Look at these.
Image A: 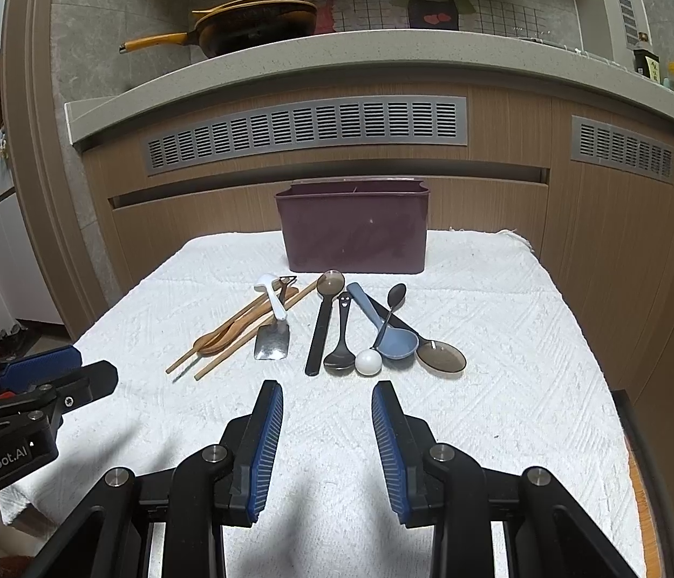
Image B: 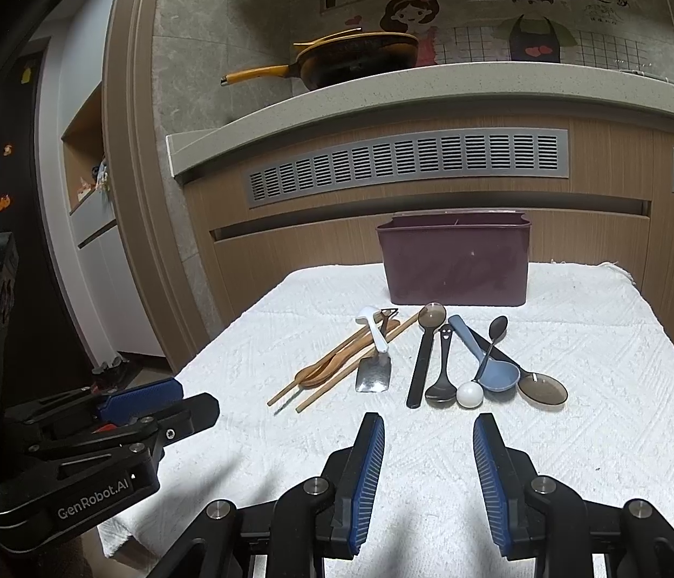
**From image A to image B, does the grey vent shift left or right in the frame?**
Right

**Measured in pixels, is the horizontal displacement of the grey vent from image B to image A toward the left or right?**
Left

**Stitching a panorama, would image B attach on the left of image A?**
Yes

